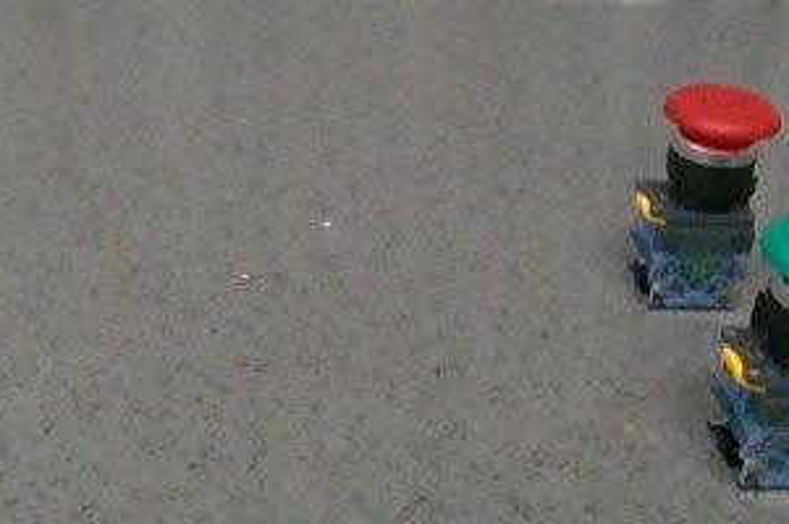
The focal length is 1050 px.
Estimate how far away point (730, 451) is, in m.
0.316
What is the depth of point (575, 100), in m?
0.545
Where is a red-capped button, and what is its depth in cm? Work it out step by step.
Position in the image: (722, 116)
Opposite edges: (664, 103), (776, 131)
Span in pixels = sqrt((776 - 664)**2 + (131 - 103)**2) = 115 px
Actual span ~ 3.6 cm
Depth = focal length * actual span / span in pixels = 1050 * 3.6 / 115 = 32.9 cm
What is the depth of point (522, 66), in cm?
58.5
